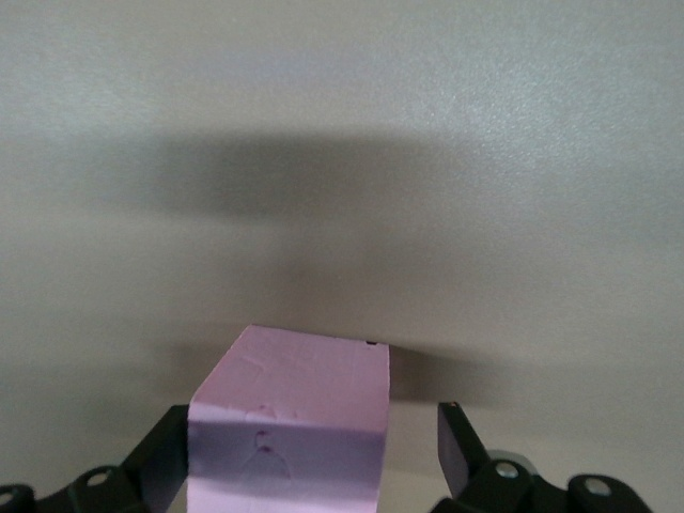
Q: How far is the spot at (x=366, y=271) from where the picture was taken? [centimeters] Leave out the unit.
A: 16.7
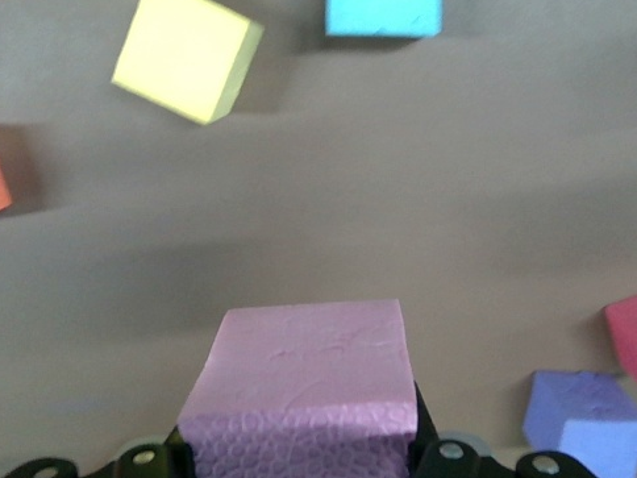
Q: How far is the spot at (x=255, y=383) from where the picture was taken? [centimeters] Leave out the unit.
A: 13.8
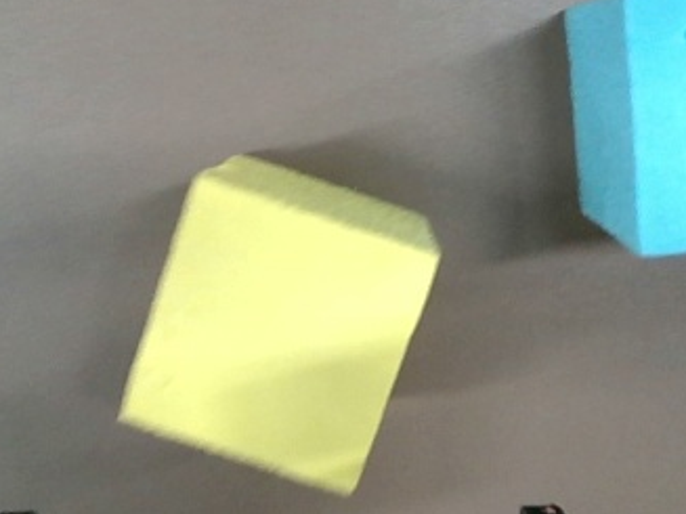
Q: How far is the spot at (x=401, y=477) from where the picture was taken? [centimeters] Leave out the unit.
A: 26.0
